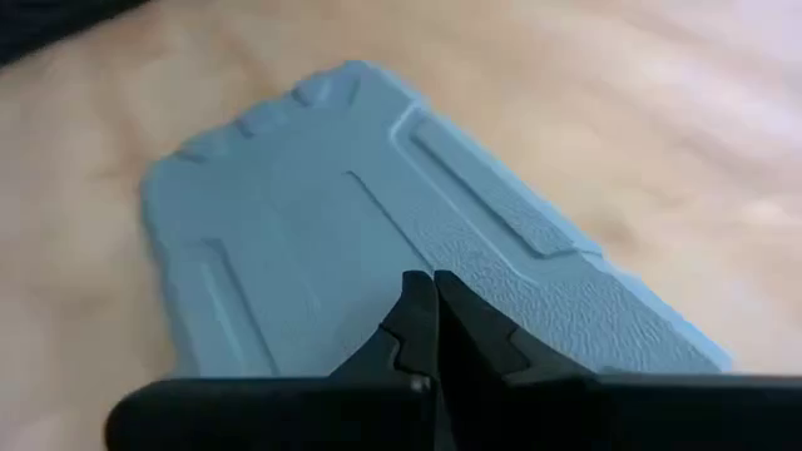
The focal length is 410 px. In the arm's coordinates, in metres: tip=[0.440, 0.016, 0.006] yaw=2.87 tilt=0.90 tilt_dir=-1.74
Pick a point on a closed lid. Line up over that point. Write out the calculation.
Closed lid: pixel (375, 271)
Spot straight below the gripper: (443, 317)
Offset right in the image ≈ -0.019 m
Offset up in the image ≈ 0.009 m
Image right, in the arm's axes = (cos(yaw), sin(yaw)) = (cos(2.87), sin(2.87)) = (-0.963, 0.268)
Image up, in the arm's axes = (-sin(yaw), cos(yaw)) = (-0.268, -0.963)
Move = offset right · image right + offset up · image up = -0.019 · (-0.963, 0.268) + 0.009 · (-0.268, -0.963) = (0.016, -0.014) m
New position = tip + move = (0.440, 0.016) + (0.016, -0.014) = (0.456, 0.002) m
Distance to move = √(0.016² + (-0.014)²) = 0.021 m
Lined up to begin with (within 0.02 m)? 0.021 ≥ 0.02, so no
